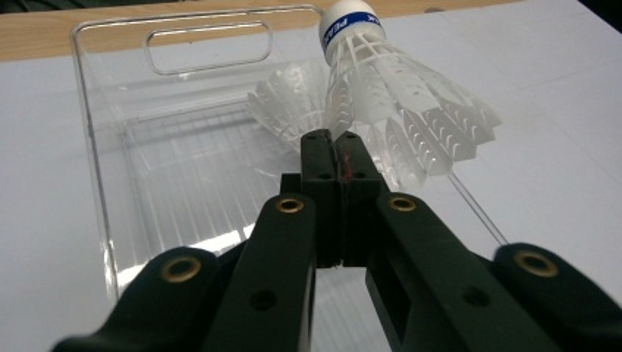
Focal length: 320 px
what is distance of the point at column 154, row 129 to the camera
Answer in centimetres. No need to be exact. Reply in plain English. The point at column 154, row 129 is at a depth of 24 centimetres.
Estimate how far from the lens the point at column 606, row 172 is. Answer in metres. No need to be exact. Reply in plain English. From the lens, the point at column 606, row 172 is about 0.31 metres away.
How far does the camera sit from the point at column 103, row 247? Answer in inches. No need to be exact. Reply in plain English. Seen from the camera, the point at column 103, row 247 lies at a depth of 7 inches.
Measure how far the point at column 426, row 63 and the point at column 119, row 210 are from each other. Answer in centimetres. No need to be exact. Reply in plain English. The direct distance between the point at column 426, row 63 and the point at column 119, row 210 works out to 32 centimetres.
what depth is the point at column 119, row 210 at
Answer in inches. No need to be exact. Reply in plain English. Along the camera's viewing axis, the point at column 119, row 210 is 8 inches out.
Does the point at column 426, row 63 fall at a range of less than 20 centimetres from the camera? No
